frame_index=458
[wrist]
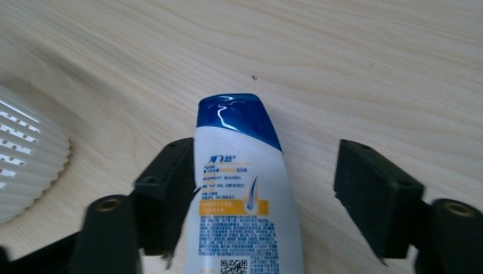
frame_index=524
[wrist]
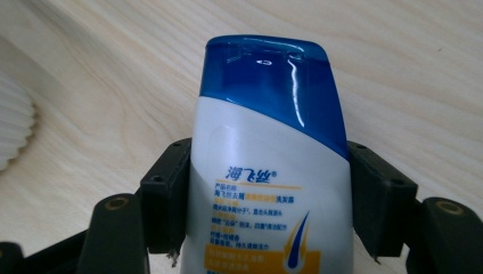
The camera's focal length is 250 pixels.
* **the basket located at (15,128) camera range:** 0.126 meters
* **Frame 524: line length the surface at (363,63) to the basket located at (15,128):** 0.190 meters
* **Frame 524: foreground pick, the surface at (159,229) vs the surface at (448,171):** the surface at (159,229)
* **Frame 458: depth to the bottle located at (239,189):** 0.124 meters
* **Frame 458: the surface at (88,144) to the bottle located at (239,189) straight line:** 0.137 meters
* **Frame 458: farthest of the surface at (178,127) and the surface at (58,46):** the surface at (58,46)
